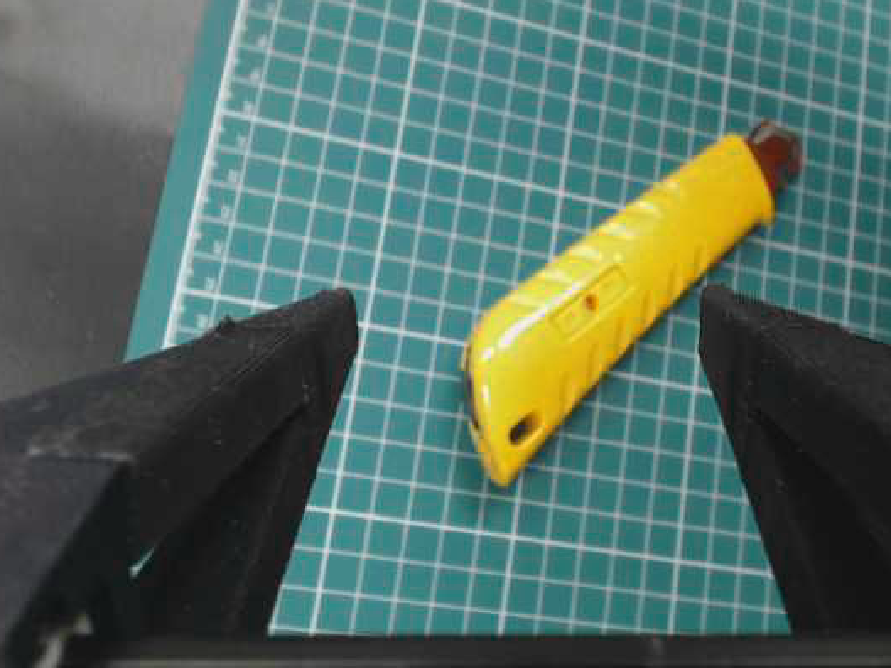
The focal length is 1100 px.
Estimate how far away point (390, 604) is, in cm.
28.2
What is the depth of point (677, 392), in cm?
31.5
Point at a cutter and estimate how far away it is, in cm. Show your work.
Location: (628, 289)
Opposite edges: (577, 242), (657, 321)
Apparent size = sqrt((657 - 577)^2 + (321 - 242)^2) = 112 px
Actual size: about 3.1 cm
Distance = focal length * actual size / apparent size = 1100 * 3.1 / 112 = 30.4 cm
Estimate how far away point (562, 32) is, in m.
0.323
